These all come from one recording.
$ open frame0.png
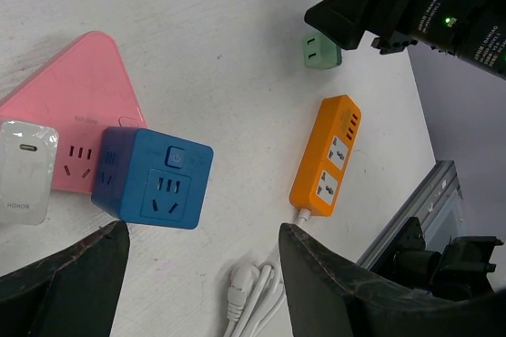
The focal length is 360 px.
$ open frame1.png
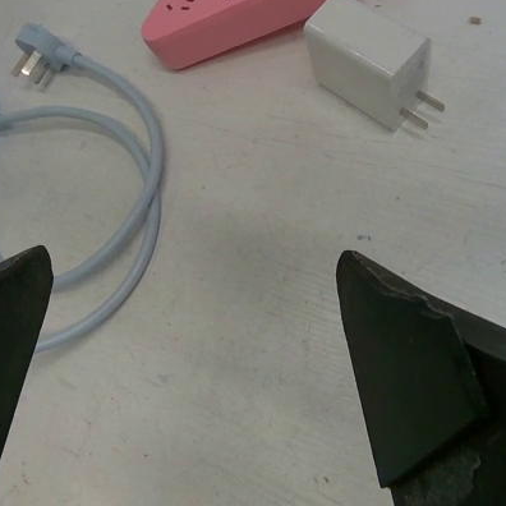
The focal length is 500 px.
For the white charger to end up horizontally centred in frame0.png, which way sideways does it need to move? right
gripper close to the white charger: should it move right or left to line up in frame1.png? right
